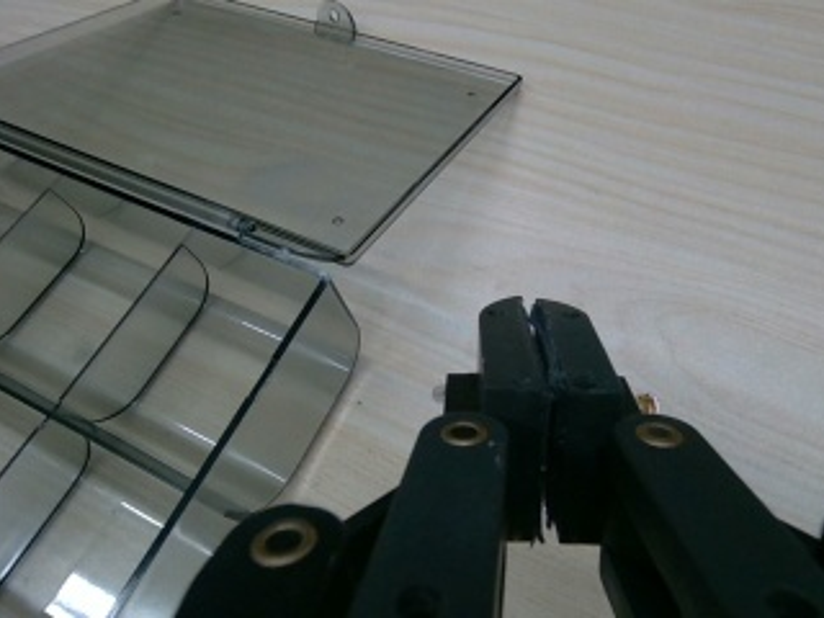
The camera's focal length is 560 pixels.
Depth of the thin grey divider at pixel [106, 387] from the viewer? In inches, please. 7.1 in
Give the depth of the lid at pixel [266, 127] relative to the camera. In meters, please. 0.227 m
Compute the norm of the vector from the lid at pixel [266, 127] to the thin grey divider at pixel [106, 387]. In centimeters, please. 11.5 cm
